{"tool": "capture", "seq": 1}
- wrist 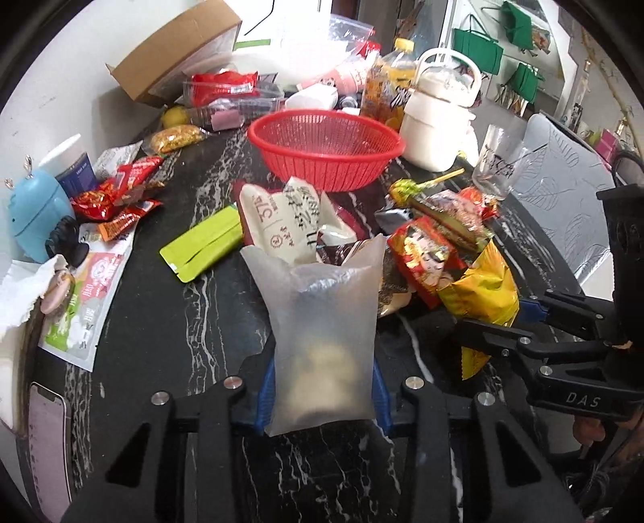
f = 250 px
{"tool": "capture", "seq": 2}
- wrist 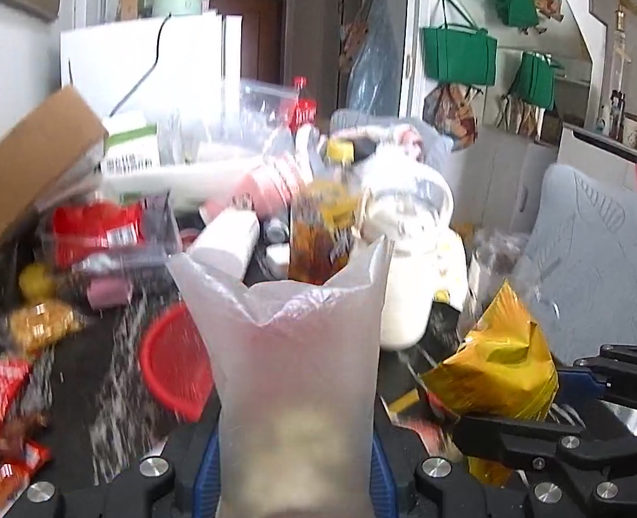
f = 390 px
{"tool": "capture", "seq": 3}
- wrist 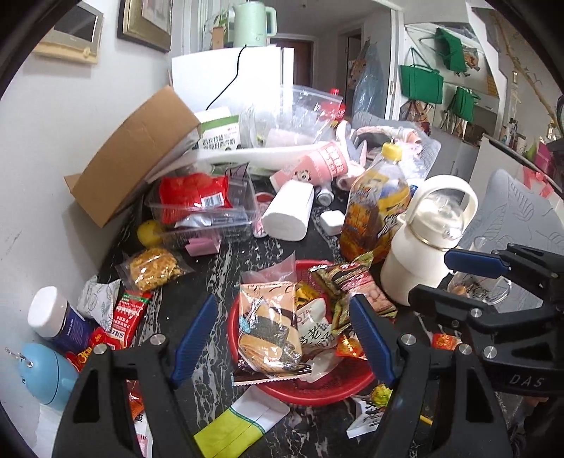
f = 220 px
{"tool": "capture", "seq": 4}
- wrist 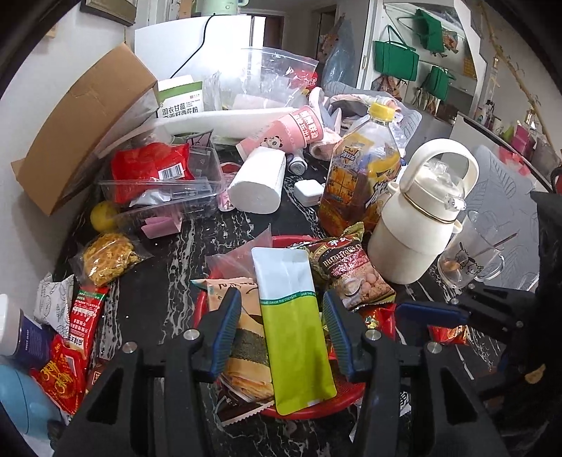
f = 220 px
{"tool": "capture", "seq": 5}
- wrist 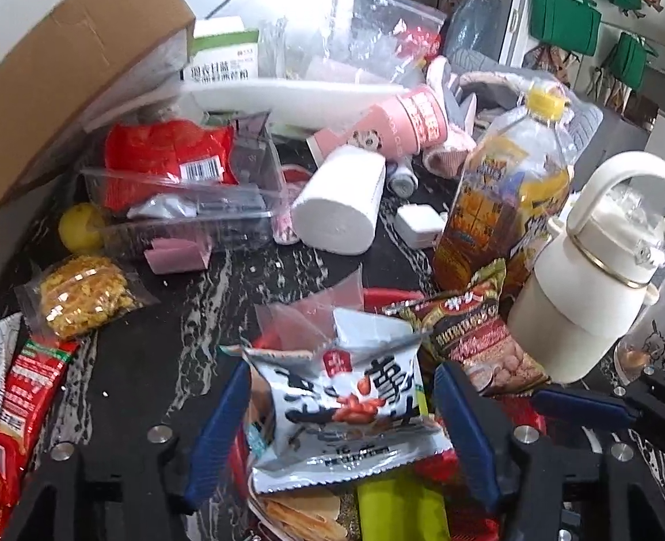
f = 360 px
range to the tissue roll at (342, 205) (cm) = 31.7
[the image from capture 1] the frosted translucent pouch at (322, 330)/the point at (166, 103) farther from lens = point at (166, 103)
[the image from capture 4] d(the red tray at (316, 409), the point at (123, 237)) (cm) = 31.7
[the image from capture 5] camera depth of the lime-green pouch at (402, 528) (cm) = 11.7
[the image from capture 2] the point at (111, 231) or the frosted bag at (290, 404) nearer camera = frosted bag at (290, 404)
